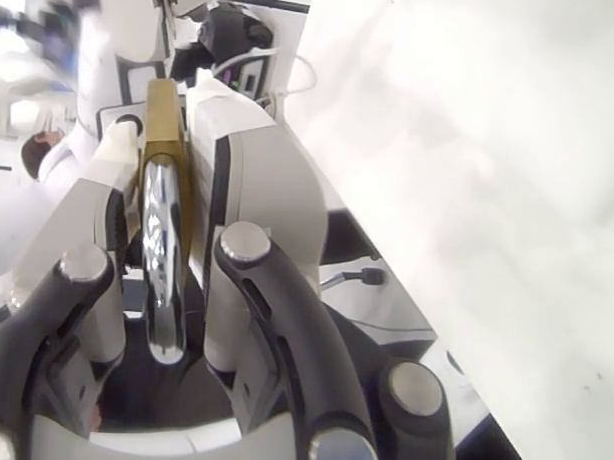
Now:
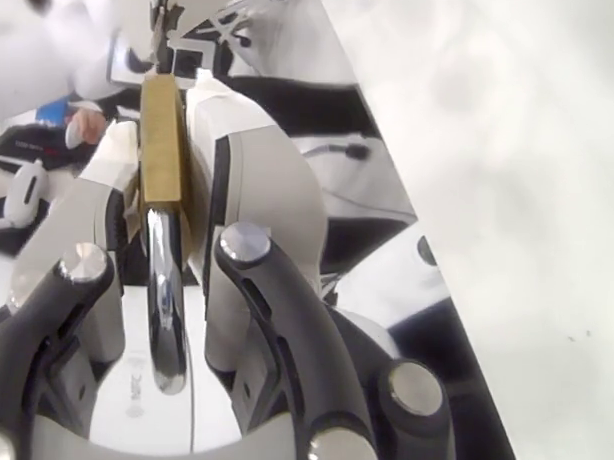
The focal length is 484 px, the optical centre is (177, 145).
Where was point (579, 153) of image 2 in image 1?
[534, 200]
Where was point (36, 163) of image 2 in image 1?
hidden
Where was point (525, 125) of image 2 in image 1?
[482, 188]
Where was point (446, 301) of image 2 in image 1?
[487, 418]
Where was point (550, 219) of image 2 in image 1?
[530, 270]
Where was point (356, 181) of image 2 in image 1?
[380, 308]
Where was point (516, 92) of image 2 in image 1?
[466, 161]
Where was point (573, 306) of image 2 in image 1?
[578, 351]
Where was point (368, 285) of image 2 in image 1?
hidden
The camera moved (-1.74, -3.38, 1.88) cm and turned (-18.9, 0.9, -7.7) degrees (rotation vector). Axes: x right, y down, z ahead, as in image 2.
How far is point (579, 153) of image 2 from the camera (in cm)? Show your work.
In image 1: (534, 200)
Lens distortion: too large to triangulate
Estimated depth ≈ 24.1 cm
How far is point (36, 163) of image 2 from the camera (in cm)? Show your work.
In image 1: hidden, so can't triangulate
Estimated depth ≈ 107.2 cm
